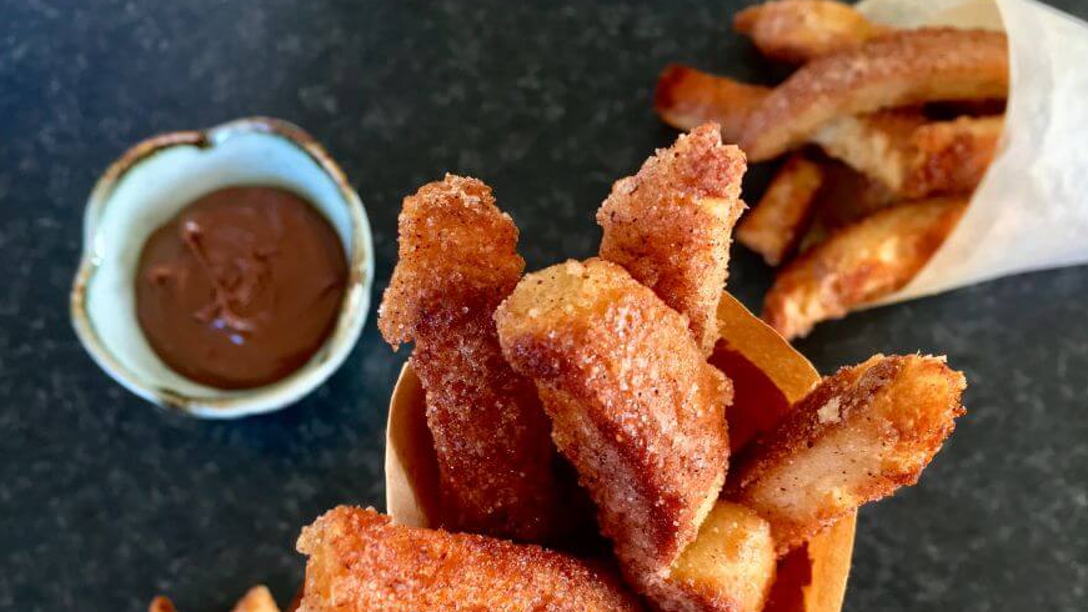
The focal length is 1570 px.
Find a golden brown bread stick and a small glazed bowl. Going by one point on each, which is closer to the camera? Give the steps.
Golden brown bread stick: pixel (472, 362), depth ≈ 29.8 cm
Small glazed bowl: pixel (159, 202), depth ≈ 40.7 cm
Depths: 29.8 < 40.7
Answer: golden brown bread stick
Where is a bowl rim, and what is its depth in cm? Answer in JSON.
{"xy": [246, 396], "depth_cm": 39.5}
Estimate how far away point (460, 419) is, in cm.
30.4
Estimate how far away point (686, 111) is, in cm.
42.8
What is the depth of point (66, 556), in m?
0.440
